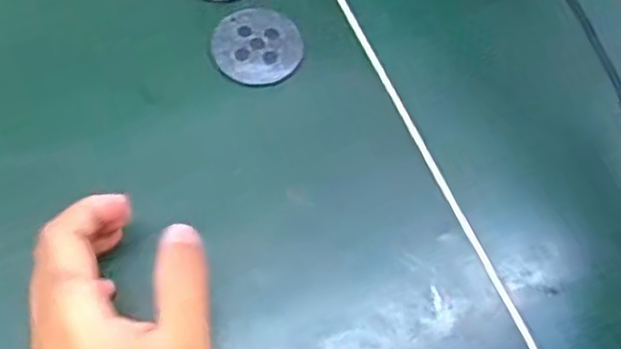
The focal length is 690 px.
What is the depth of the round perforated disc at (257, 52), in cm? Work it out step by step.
Endpoints: (209, 47), (304, 47)
Physical size ≈ 6.6 cm
Size in the image = 304 − 209 = 95 px
Distance from the camera = focal length × physical size / size in the image = 690 × 6.6 / 95 = 47.9 cm
